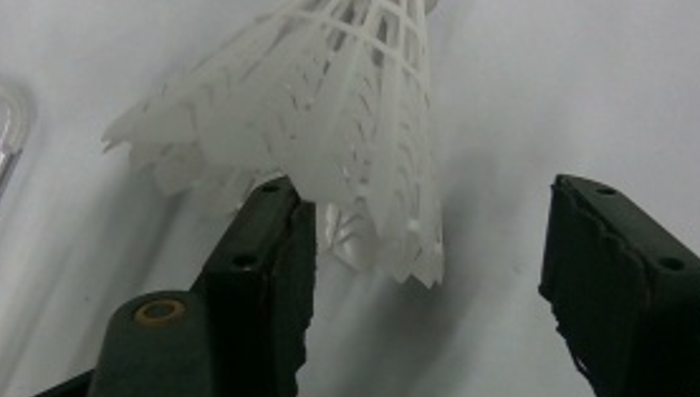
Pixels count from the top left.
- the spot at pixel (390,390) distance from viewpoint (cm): 13.6
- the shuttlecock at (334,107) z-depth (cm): 8.7
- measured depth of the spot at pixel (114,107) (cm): 13.4
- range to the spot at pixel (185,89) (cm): 8.9
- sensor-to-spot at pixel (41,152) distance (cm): 13.5
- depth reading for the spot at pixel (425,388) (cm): 13.6
